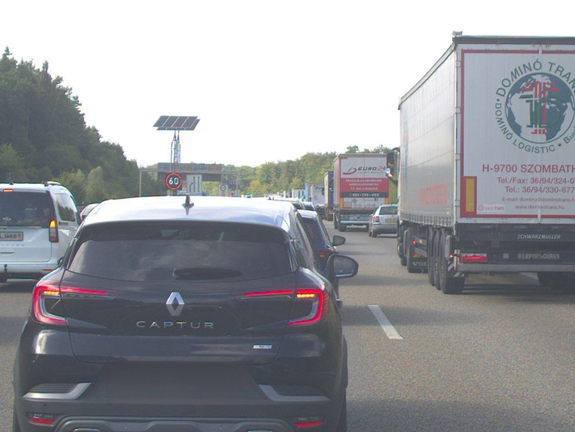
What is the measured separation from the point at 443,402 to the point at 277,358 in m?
4.80

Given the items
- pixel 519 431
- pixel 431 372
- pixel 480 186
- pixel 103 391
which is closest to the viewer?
pixel 103 391

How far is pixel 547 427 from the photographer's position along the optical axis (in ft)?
36.5

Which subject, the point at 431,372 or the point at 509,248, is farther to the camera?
the point at 509,248

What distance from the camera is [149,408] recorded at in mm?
8035

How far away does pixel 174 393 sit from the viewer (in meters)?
8.00

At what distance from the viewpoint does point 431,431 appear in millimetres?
10909

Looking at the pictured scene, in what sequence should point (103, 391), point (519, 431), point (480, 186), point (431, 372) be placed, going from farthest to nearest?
1. point (480, 186)
2. point (431, 372)
3. point (519, 431)
4. point (103, 391)

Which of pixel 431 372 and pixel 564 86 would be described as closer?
pixel 431 372

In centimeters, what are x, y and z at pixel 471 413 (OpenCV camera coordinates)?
(135, 144, 1182)

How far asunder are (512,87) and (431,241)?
10.8 metres

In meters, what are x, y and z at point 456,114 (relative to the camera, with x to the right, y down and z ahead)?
(2.77, -1.65, 26.41)

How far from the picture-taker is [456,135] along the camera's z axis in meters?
26.5

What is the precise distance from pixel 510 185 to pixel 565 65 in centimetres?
193

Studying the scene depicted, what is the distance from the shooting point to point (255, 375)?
7.98 meters

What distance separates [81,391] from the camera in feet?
26.4

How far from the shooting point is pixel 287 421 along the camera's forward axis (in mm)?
8061

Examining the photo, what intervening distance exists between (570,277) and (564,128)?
4853mm

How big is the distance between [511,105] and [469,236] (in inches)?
79.7

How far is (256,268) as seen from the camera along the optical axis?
8.25 m

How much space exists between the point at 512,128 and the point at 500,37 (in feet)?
4.40

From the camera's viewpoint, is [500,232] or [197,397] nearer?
[197,397]

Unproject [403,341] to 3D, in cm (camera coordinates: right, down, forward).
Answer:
(128, 138, 1782)
